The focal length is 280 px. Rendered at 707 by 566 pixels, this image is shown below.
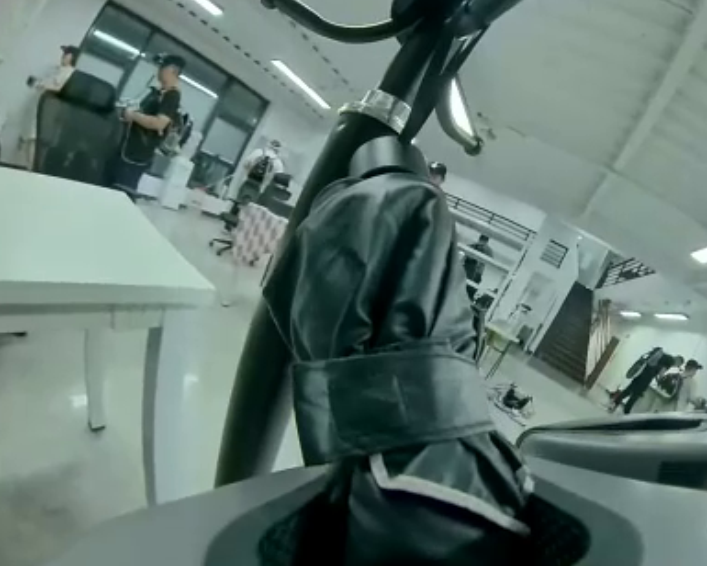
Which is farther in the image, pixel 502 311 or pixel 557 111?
pixel 502 311

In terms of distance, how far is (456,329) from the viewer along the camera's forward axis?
8.7 cm

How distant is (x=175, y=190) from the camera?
400.6 cm

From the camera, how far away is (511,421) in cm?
206.8

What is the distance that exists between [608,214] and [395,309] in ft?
13.348

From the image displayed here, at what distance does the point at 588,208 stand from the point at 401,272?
13.699 feet

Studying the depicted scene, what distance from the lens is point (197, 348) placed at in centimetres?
143.0

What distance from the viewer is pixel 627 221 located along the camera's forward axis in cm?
236.8

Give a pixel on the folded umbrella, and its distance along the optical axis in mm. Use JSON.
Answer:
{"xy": [375, 311], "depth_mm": 86}

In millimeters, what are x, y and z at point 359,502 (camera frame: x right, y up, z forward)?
(-1, -58, 61)

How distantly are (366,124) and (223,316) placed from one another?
1981mm

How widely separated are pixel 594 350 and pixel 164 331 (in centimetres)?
528.9

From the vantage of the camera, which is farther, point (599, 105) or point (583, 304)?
point (583, 304)

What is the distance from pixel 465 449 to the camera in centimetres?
6.2

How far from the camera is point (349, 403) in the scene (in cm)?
7.5

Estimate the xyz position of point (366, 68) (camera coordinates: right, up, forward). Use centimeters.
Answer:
(4.6, 276.0, 321.4)

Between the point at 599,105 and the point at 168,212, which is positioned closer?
the point at 599,105

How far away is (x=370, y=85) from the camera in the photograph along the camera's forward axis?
3.566m
